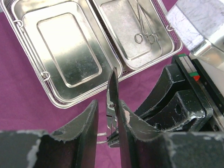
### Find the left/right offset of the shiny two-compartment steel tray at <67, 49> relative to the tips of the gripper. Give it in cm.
left: 9.5 centimetres

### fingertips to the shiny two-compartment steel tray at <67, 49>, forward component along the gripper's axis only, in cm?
21.1 centimetres

